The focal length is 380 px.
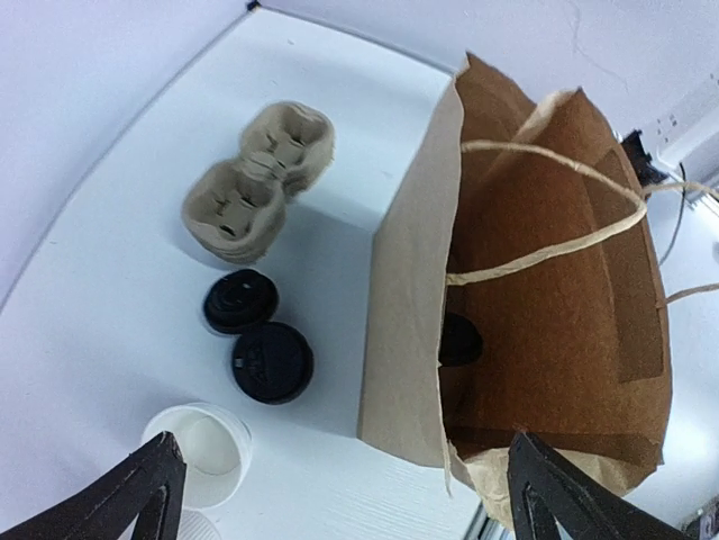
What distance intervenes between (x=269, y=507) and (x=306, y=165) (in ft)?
1.303

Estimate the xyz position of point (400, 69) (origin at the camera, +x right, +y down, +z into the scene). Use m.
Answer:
(0.093, -0.351, 0.627)

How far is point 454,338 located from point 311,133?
30.2cm

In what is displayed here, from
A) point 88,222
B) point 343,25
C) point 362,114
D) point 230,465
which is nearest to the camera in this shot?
point 230,465

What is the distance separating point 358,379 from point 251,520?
8.40 inches

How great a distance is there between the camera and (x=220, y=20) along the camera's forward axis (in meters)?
0.638

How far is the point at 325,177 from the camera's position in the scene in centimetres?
52.6

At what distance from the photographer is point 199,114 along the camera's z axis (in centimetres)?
55.0

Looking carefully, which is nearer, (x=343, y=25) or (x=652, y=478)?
(x=652, y=478)

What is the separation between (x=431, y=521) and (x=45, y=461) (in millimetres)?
500

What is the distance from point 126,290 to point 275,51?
0.484 metres

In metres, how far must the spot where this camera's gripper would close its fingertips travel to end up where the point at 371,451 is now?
0.352

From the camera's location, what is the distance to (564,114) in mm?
231

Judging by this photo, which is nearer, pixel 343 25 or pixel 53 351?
pixel 53 351

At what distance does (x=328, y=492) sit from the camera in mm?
382

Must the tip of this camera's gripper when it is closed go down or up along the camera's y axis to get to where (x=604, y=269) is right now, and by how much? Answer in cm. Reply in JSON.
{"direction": "up", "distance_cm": 4.9}

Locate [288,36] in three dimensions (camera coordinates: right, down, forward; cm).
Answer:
(-11.6, -43.2, 63.5)

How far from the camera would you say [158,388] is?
1.320ft

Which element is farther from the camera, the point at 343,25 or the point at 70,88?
the point at 343,25

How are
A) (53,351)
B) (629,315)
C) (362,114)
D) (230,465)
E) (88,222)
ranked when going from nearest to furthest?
(629,315) < (230,465) < (53,351) < (88,222) < (362,114)

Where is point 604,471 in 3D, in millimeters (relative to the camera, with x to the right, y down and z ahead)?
(144, 117, 159)

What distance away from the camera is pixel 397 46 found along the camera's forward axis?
2.228 feet

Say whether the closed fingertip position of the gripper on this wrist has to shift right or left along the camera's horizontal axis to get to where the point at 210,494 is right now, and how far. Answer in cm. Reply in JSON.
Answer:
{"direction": "left", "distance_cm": 11.6}

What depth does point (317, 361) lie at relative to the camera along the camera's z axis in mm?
436

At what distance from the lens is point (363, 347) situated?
1.464 ft

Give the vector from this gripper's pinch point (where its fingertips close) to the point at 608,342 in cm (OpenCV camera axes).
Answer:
(16.9, -0.1, 11.2)

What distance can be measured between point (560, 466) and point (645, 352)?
162 mm
